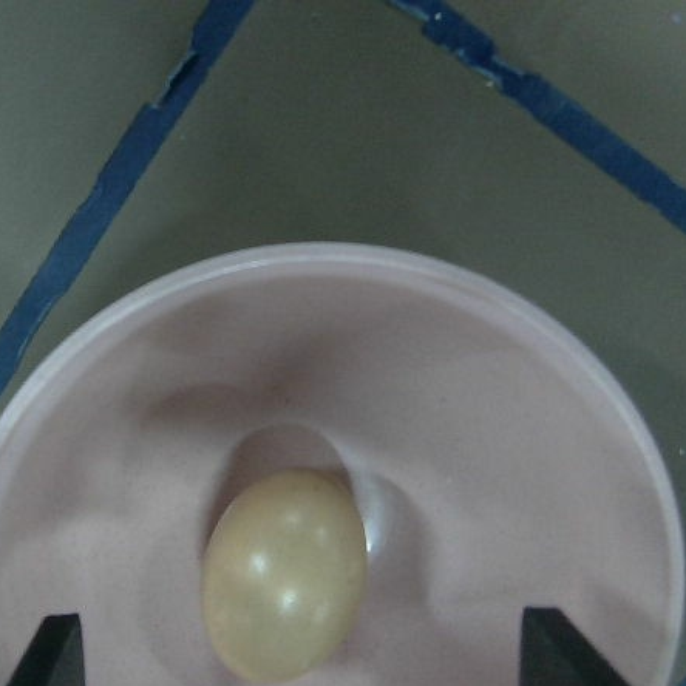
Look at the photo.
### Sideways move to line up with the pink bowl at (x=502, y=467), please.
right: 54 mm

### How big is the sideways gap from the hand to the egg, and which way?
left: 1 mm

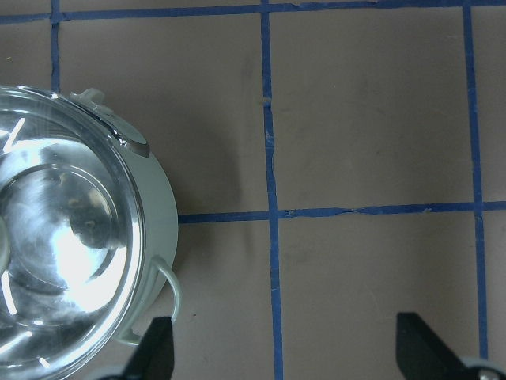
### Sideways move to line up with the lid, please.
left: 198 mm

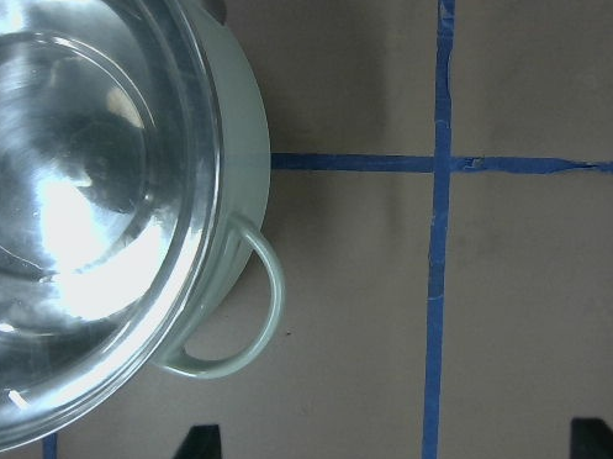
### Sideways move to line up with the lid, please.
left: 152 mm

